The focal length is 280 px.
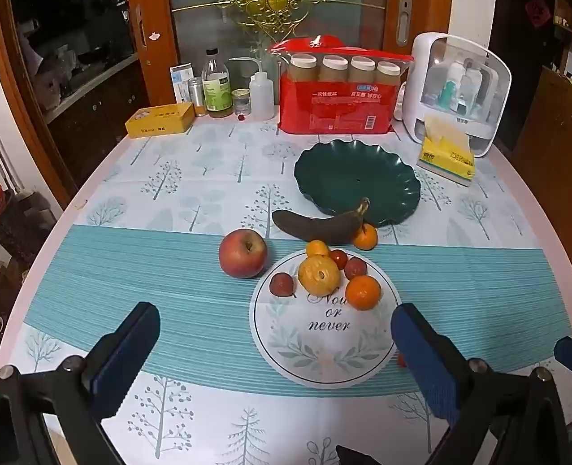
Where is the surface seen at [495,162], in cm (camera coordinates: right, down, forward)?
(61.3, -19.6, 61.2)

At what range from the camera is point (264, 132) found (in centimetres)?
65.4

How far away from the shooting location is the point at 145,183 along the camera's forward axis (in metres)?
0.52

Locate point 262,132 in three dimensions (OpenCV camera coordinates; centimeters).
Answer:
(-5.7, -24.6, 65.0)

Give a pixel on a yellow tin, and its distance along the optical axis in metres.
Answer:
(160, 121), 0.635 metres

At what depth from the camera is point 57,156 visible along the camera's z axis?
3.163 ft

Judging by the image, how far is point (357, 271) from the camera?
1.199ft

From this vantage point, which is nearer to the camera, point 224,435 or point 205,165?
point 224,435

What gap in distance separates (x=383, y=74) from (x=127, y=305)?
0.68 metres

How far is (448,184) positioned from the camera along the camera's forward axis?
531 millimetres

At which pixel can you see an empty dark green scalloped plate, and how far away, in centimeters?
(357, 181), 51.7 centimeters

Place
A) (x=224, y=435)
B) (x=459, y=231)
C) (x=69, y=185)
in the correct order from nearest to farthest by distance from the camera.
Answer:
(x=224, y=435) < (x=459, y=231) < (x=69, y=185)

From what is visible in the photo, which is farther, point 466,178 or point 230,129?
point 230,129

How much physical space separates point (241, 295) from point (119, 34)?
2468mm

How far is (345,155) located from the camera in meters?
0.57

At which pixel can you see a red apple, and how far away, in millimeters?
(243, 253), 347 millimeters

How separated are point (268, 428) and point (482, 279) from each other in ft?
1.29

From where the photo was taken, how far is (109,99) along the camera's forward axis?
4.557 ft

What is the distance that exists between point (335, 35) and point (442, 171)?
0.49 meters

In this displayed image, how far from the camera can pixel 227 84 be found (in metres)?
0.66

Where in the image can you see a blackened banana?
[319,226]

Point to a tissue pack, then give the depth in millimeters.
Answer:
(447, 152), 516 millimeters
